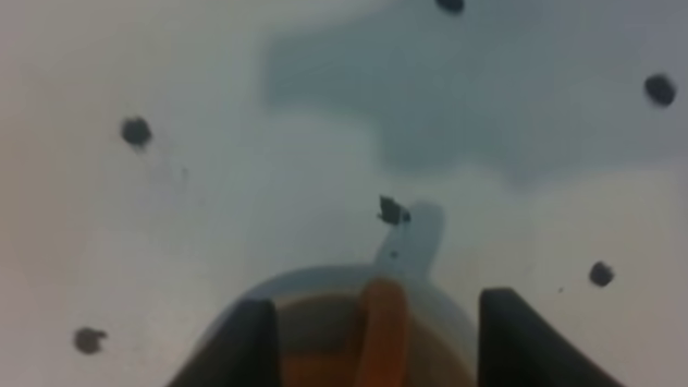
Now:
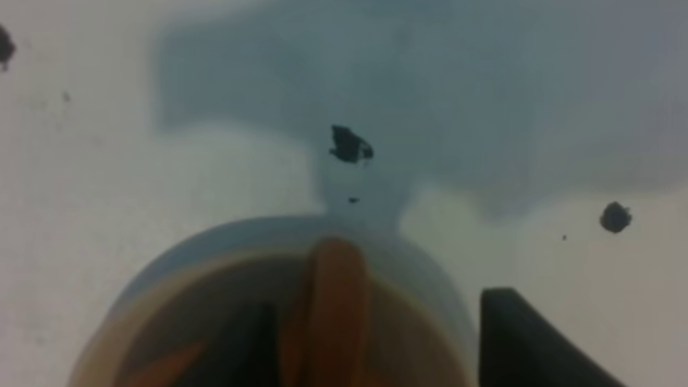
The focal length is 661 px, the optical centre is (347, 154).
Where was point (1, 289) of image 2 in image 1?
[122, 318]
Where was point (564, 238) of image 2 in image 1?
[560, 290]
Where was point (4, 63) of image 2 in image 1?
[142, 146]
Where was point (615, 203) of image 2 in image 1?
[600, 262]
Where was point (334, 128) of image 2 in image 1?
[381, 197]
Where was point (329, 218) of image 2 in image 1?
[375, 268]
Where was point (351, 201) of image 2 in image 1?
[392, 254]
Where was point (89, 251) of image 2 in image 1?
[191, 289]
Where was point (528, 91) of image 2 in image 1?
[529, 172]
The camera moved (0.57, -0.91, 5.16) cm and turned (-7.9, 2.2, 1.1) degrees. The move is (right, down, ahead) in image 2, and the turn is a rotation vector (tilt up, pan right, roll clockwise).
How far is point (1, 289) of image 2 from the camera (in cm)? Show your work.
Same point in image 1: (122, 318)
Lens distortion: small
With the camera's turn undone = (122, 318) rotated by (7.9, -2.2, -1.1) degrees = (102, 230)
Disparity in x = 102 − 1 = 101 px
Pixels from centre = 102 − 347 = -245 px
Depth = (focal length × move right − pixels from centre × move ahead) / disparity = (661 × 0.57 − (-245) × 5.16) / 101 = (376.77 − (-1264.2)) / 101 = 1640.97 / 101 = 16.2 cm
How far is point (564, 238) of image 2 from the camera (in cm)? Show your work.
Same point in image 1: (560, 290)
Lens distortion: small
With the camera's turn undone = (560, 290) rotated by (7.9, -2.2, -1.1) degrees = (530, 192)
Disparity in y = 192 − 238 = -46 px
Pixels from centre = 192 − 154 = 38 px
Depth = (focal length × move down − pixels from centre × move ahead) / disparity = (661 × (-0.91) − 38 × 5.16) / (-46) = (-601.51 − 196.08) / (-46) = -797.59 / (-46) = 17.3 cm
